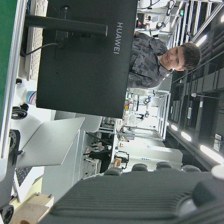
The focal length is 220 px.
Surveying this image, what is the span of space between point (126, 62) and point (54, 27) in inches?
10.06

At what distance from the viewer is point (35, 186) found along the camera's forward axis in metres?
1.045

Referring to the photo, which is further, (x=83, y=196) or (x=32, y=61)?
(x=32, y=61)

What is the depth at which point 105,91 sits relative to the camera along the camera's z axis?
2.497ft

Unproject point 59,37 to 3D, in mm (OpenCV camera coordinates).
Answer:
(-182, -258, 760)

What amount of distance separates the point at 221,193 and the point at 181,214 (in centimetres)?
1.6

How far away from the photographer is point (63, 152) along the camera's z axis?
0.820 meters

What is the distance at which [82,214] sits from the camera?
86mm

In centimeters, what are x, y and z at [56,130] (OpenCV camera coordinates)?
(-23.4, 7.6, 92.7)

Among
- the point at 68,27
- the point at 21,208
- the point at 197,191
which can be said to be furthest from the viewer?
the point at 21,208

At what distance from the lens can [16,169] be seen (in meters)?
0.881

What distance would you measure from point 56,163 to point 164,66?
98.4cm

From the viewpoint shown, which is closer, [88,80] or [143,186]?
[143,186]

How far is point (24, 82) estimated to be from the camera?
81.3 centimetres

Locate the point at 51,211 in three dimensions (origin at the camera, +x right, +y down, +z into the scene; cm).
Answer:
(-2.5, 4.1, 9.0)

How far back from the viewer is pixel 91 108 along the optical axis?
2.552ft

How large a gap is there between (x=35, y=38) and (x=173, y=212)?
82.9cm

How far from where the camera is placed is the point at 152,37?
1509 mm

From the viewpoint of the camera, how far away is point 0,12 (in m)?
0.282

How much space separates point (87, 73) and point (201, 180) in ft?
2.281

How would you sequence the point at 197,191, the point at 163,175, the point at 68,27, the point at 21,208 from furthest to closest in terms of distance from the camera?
the point at 21,208 → the point at 68,27 → the point at 163,175 → the point at 197,191

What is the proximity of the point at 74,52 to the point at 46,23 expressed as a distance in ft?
0.412

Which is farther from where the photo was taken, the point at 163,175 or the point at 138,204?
the point at 163,175
